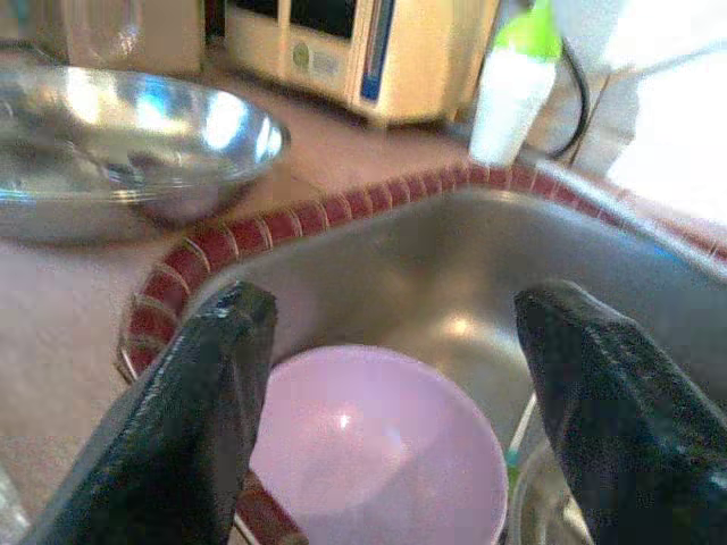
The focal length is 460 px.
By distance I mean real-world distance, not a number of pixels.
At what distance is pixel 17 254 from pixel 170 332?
0.07 meters

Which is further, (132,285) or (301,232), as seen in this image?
(301,232)

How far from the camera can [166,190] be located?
16.6cm

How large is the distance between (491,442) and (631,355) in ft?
0.71

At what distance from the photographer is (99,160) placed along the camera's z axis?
24.4 cm

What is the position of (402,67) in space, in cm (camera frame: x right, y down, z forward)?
(2.9, -14.6, 33.5)

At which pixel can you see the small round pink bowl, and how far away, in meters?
[379,437], 0.276 meters

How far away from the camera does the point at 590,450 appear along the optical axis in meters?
0.07

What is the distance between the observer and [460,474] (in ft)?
0.84

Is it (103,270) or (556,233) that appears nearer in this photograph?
(103,270)

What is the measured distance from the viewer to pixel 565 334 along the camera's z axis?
8.0 cm

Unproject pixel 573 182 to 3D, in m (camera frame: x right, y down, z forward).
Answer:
(0.163, -0.065, 0.353)

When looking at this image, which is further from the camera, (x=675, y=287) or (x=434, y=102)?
(x=434, y=102)

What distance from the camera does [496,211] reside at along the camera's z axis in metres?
0.36

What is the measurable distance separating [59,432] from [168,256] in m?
0.09

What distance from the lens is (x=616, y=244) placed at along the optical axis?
1.067 ft

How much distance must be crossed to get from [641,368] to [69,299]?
0.538 ft

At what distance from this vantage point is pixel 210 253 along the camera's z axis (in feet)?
0.65
